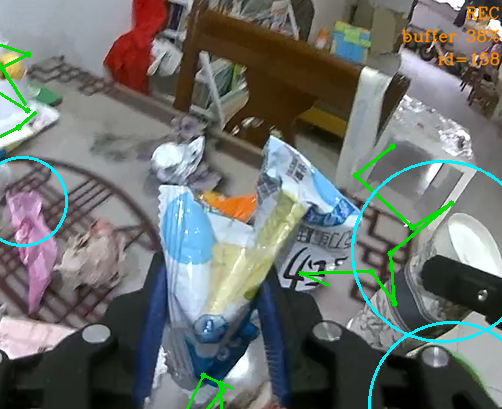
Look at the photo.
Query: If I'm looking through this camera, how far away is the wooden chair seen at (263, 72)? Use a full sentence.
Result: The depth of the wooden chair seen at (263, 72) is 62.7 centimeters.
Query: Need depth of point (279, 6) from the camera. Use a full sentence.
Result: From where the picture was taken, point (279, 6) is about 155.5 centimeters away.
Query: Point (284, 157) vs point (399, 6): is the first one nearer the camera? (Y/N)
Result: Y
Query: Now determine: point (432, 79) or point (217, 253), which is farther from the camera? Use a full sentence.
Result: Out of point (432, 79) and point (217, 253), the one further from the camera is point (432, 79).
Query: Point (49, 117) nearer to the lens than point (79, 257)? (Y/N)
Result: N
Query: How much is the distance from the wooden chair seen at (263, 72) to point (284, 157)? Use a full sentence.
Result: From the wooden chair seen at (263, 72) to point (284, 157) it is 54.3 centimeters.
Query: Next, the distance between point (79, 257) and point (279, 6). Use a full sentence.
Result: The Euclidean distance from point (79, 257) to point (279, 6) measures 161.0 centimeters.
